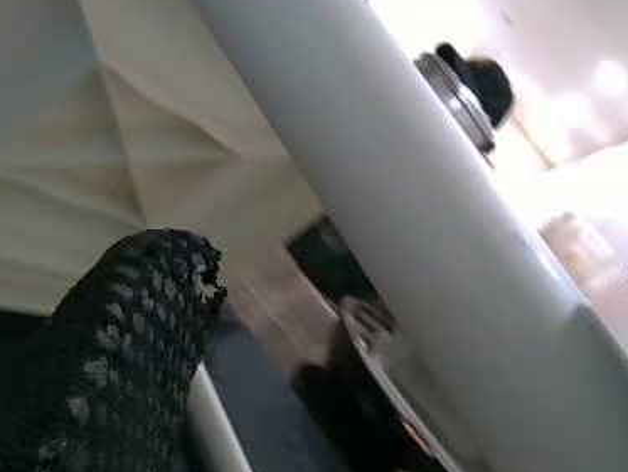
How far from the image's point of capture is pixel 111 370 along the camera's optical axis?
0.069 meters

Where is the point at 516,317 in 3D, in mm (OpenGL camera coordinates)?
(30, -12, -98)

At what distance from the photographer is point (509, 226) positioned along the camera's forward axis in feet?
0.352

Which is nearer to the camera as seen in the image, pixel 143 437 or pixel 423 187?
pixel 143 437

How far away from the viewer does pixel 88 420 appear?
6.4 centimetres

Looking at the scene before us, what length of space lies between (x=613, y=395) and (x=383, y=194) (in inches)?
1.85

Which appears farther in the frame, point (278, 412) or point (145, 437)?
point (278, 412)

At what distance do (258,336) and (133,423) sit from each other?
0.917 meters

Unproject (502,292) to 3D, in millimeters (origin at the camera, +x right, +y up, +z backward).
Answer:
(28, -8, -100)

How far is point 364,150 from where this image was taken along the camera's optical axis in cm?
11.6

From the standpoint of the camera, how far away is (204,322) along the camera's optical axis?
9.8 centimetres

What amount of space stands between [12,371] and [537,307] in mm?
70

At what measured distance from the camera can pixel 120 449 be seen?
0.068 meters

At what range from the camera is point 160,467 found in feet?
0.255

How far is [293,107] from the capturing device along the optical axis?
0.127 m

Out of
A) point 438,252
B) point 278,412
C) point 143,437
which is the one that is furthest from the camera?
point 278,412

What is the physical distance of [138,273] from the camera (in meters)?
0.082

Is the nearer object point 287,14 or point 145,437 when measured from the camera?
point 145,437

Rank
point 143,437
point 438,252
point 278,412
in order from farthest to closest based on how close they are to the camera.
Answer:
point 278,412 > point 438,252 > point 143,437

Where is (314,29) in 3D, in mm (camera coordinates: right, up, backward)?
(0, 38, -126)

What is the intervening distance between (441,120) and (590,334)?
0.148 feet

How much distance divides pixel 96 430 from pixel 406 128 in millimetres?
73

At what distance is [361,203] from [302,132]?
20 millimetres
